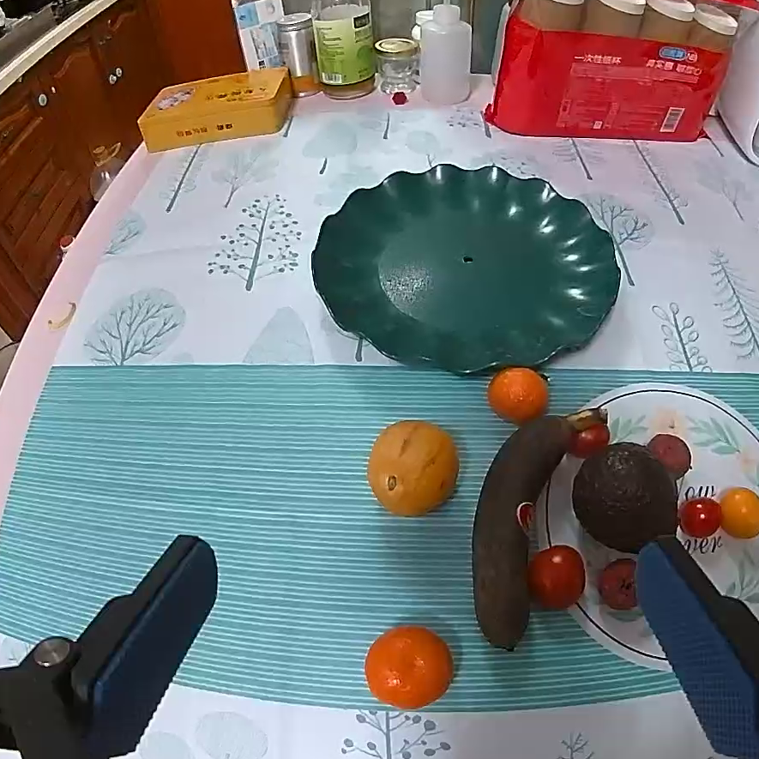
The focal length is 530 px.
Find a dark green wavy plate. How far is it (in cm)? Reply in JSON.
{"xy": [455, 268], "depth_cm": 41.6}
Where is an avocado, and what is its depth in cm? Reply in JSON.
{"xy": [622, 489], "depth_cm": 27.1}
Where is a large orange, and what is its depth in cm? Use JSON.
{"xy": [407, 667], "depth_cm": 23.6}
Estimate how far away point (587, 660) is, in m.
0.27
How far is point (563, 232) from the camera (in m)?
0.43
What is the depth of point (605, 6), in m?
0.39
